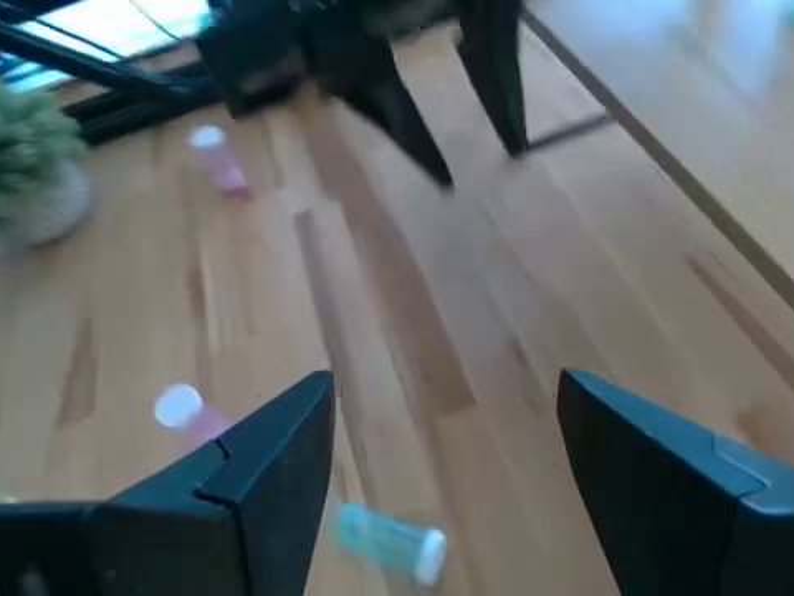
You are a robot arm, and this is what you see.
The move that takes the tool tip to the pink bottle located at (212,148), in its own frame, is 7.2 inches left, 0.6 inches up and 15.6 inches forward.
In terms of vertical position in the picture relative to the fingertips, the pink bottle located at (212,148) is further up.
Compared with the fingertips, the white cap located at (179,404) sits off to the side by 5.8 inches left.
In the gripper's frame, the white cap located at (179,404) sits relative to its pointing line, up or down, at 4.6 inches down.
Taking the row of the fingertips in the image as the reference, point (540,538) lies below it.
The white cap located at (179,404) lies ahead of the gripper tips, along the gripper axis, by 7.3 inches.
